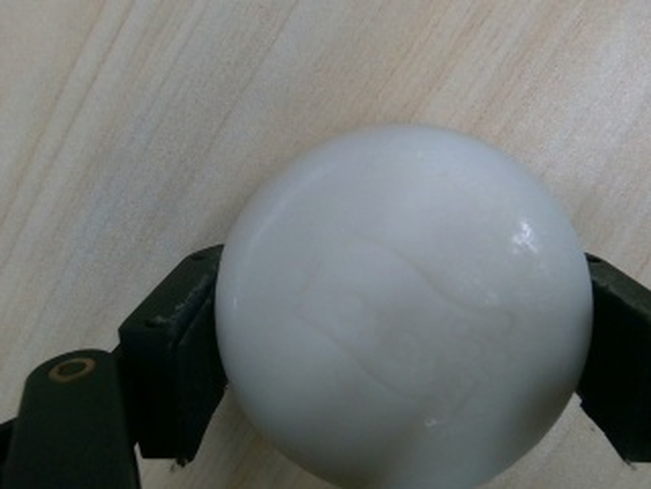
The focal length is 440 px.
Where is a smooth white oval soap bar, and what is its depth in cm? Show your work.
Location: (405, 302)
Edge pixels: (216, 307), (590, 307)
Size in pixels = 590 - 216 = 374 px
Actual size ~ 6.2 cm
Depth = focal length * actual size / size in pixels = 440 * 6.2 / 374 = 7.3 cm
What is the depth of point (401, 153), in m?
0.07
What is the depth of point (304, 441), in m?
0.07
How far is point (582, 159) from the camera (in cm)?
10.5
